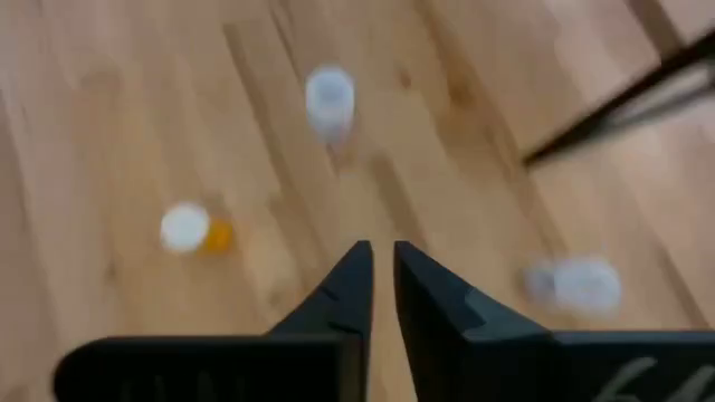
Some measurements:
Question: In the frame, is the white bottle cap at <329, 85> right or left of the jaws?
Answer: left

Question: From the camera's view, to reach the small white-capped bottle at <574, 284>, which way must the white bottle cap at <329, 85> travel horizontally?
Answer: right

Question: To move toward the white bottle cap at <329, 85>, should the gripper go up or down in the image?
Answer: up

